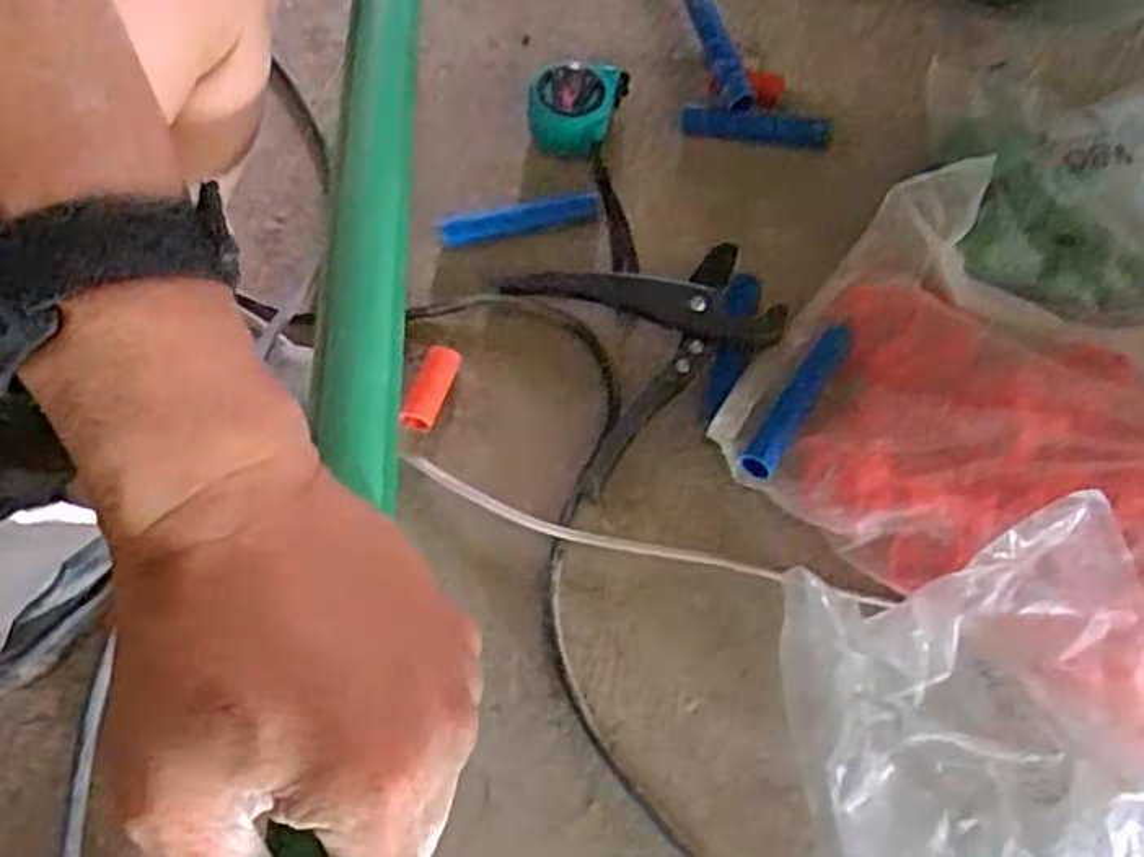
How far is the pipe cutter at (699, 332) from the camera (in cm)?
60.3
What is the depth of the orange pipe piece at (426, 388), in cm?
60.3
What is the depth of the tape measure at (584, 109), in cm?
67.9
